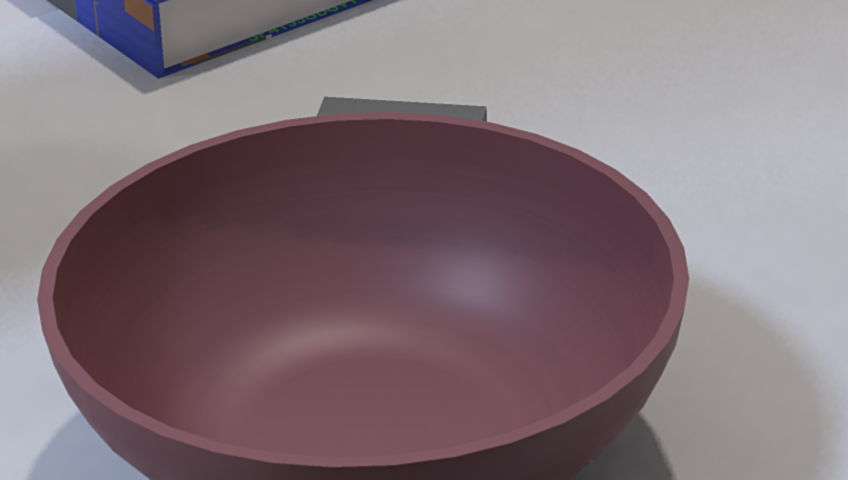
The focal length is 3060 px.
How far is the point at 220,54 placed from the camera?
767 millimetres

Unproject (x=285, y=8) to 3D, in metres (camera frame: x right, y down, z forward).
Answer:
(-0.035, -0.059, 0.776)

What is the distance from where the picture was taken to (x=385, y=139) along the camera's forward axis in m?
0.657

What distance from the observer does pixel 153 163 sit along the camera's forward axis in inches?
25.29

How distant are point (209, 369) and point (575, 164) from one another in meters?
0.088

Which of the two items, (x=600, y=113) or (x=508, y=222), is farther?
(x=600, y=113)

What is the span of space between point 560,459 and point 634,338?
5.7cm

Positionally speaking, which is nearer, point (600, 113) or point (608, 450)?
point (608, 450)

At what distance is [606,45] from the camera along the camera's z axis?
0.766 meters

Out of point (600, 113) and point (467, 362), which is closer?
point (467, 362)

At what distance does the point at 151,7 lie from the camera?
74.8 cm

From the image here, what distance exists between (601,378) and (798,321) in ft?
0.200

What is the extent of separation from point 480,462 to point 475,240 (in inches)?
4.25

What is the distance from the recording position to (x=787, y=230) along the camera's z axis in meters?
0.690

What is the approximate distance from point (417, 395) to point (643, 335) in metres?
0.051

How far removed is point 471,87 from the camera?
2.461 feet

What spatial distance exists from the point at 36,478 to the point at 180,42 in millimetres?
173

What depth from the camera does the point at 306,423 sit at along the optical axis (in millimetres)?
625

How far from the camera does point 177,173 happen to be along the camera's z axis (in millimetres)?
645

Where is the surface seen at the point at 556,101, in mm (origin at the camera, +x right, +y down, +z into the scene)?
(32, -34, 743)

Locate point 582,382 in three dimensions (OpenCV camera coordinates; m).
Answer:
(0.032, 0.029, 0.624)
